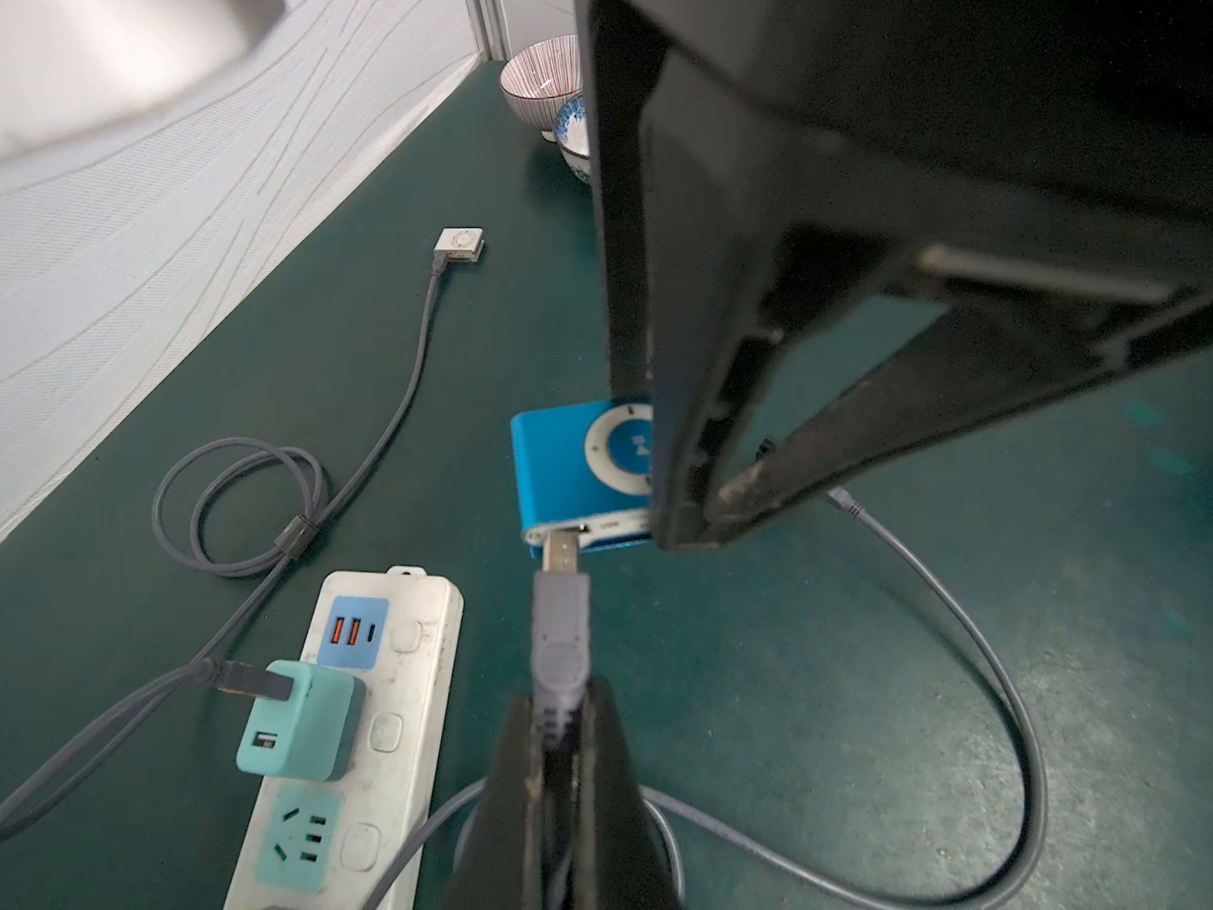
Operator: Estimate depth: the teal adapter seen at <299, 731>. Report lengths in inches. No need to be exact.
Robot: 8in
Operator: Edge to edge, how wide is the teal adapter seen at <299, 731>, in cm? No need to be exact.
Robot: 5cm
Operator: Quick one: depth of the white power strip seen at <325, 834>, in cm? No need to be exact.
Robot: 23cm
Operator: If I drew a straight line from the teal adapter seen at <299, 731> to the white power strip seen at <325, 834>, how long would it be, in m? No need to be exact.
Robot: 0.06m
